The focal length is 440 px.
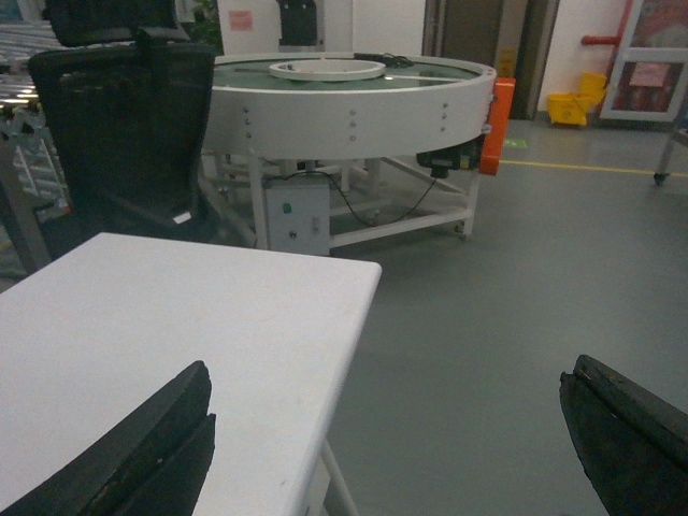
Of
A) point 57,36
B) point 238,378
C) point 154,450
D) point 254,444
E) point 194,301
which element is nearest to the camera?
point 154,450

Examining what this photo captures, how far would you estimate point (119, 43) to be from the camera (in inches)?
40.61

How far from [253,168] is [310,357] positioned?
4.317 ft

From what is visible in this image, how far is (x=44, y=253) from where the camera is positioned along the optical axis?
3.314 feet

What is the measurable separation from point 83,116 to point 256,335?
821mm

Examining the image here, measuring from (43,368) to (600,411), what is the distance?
54.4 centimetres

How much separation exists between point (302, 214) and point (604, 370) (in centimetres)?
171.6

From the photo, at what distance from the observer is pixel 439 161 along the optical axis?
2.085 m

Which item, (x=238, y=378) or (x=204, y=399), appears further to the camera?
(x=238, y=378)

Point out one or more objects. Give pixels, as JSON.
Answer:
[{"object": "pink notice", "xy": [239, 19]}]

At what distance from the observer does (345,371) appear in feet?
1.561

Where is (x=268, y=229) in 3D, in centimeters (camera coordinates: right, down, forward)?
(-35.4, -16.0, 178.1)

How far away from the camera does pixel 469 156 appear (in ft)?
6.664

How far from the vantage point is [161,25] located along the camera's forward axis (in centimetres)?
112.7

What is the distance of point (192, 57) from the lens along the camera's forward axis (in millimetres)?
1156

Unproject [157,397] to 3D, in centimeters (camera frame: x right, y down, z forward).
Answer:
(-4.0, 2.6, 8.7)

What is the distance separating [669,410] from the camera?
80 millimetres

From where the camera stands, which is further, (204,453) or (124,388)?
(124,388)
